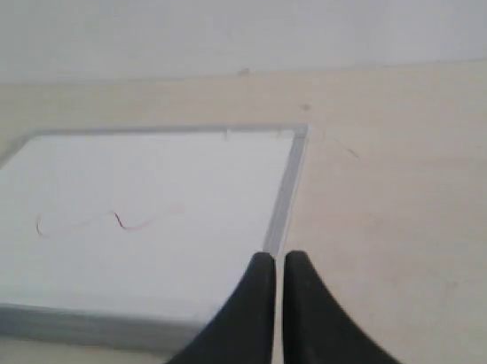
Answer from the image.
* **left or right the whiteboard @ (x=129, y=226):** Left
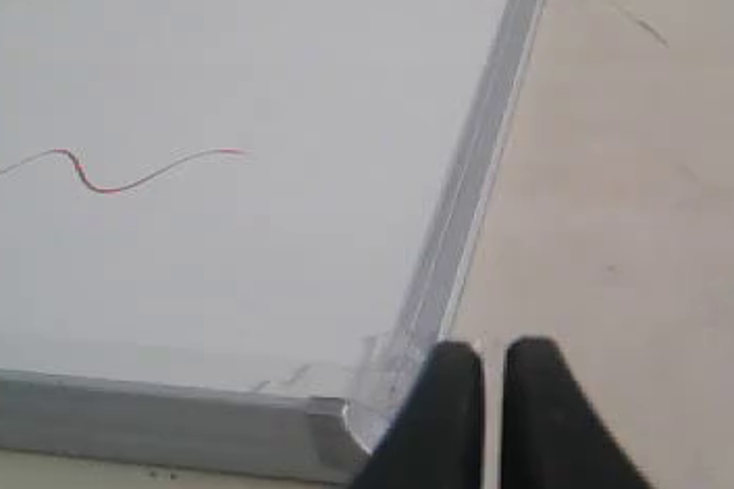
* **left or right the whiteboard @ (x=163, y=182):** Left
